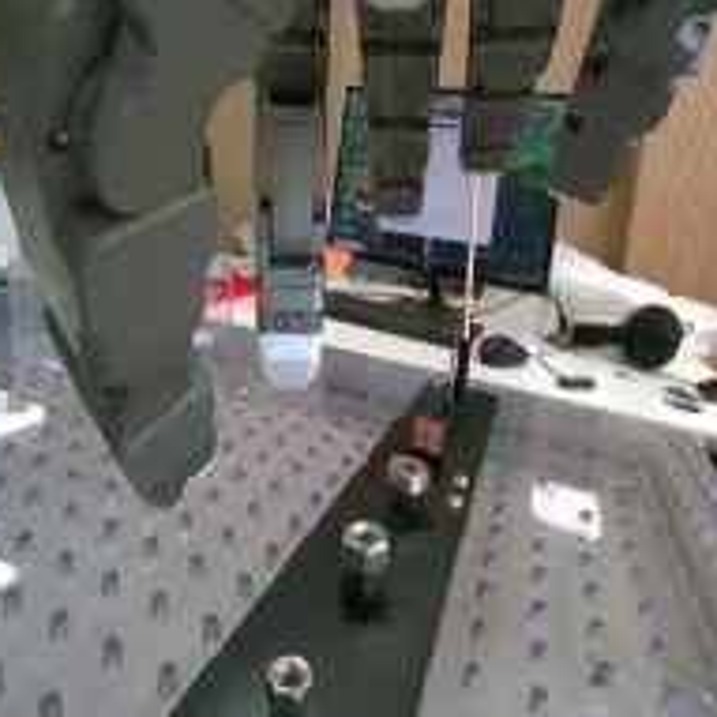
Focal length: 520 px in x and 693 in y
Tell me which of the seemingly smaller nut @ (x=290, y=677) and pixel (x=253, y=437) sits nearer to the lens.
seemingly smaller nut @ (x=290, y=677)

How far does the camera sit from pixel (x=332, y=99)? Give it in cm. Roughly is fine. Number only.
295

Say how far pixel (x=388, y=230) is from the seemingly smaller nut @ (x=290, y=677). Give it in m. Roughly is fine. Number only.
1.12

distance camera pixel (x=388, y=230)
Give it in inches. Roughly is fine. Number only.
48

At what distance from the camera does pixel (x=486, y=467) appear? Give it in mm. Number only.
351

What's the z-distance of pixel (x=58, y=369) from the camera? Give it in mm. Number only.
417

